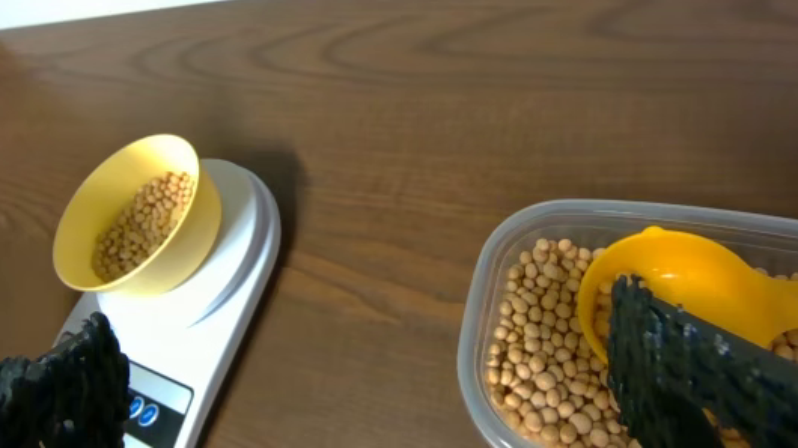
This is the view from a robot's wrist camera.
Q1. Which is the more faraway one, the yellow scoop at (699, 275) or the white scale at (179, 328)? Return JSON.
A1. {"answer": "white scale"}

Q2. The pale-yellow bowl at (160, 154): how wide in cm? Return JSON.
A2. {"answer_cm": 11.5}

